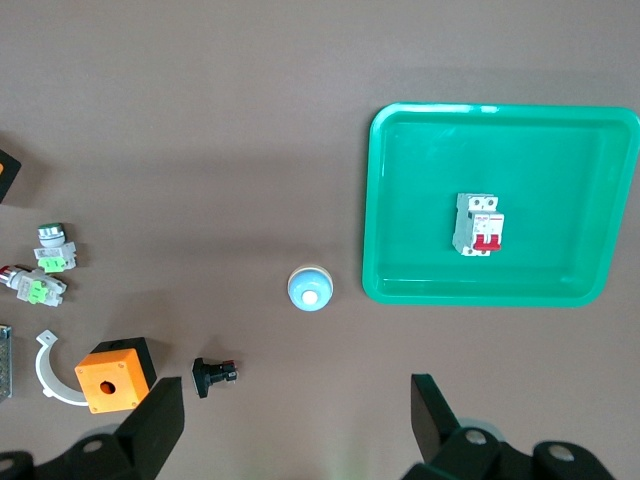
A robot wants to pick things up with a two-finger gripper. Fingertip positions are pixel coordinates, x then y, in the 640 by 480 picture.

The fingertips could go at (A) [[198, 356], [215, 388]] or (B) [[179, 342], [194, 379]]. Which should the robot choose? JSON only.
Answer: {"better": "A", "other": "slips"}

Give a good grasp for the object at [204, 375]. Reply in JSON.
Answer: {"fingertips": [[200, 355], [215, 389]]}

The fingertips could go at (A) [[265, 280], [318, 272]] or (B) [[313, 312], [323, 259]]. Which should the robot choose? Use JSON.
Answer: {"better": "B", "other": "finger_hits_object"}

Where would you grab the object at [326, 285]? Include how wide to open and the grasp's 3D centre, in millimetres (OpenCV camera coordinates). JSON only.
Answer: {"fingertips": [[281, 283], [339, 287]], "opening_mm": 81, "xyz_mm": [-16, 62, 547]}

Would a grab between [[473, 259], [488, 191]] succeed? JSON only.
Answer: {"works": true}

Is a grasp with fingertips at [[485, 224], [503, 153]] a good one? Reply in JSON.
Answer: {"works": false, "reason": "finger_hits_object"}

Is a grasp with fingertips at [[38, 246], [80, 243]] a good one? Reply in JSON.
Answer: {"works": true}

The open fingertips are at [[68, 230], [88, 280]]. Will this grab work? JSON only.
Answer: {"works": false, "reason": "finger_hits_object"}

